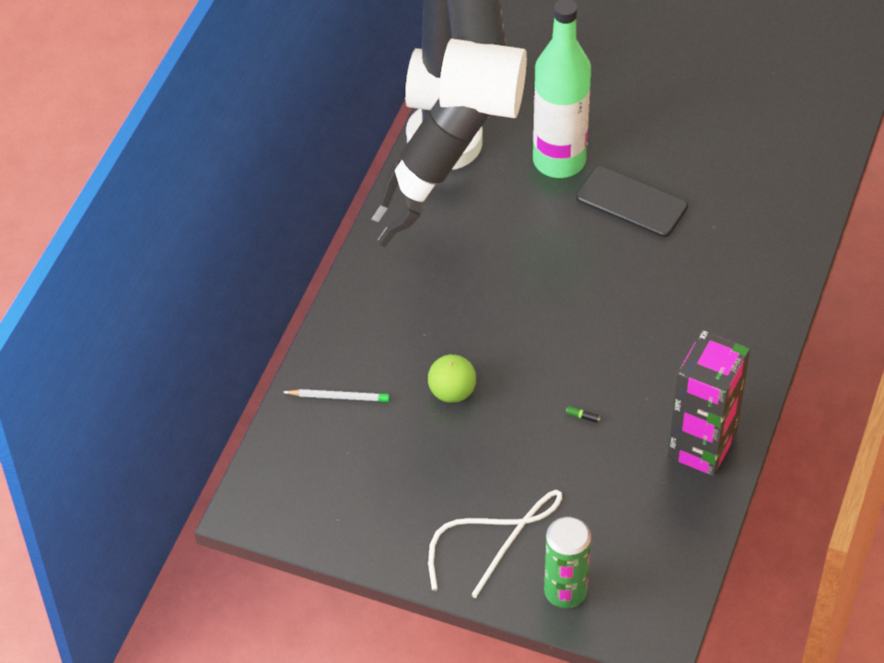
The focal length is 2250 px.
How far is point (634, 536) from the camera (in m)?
2.838
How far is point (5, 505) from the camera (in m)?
3.627
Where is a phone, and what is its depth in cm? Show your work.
Position in the image: (632, 201)
Edges: (584, 181), (679, 220)
Size in pixels = √((679 - 584)² + (220 - 181)²) = 103 px
Actual size ≈ 14.8 cm
Distance from the camera = focal length × actual size / size in pixels = 2250 × 14.8 / 103 = 323.3 cm
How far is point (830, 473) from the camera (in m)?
3.641
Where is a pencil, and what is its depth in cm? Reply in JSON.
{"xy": [340, 395], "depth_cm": 296.7}
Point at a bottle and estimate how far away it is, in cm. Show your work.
Position in the image: (562, 98)
Edges: (535, 88), (589, 89)
Size in pixels = √((589 - 535)² + (89 - 88)²) = 54 px
Actual size ≈ 7.4 cm
Distance from the camera = focal length × actual size / size in pixels = 2250 × 7.4 / 54 = 308.3 cm
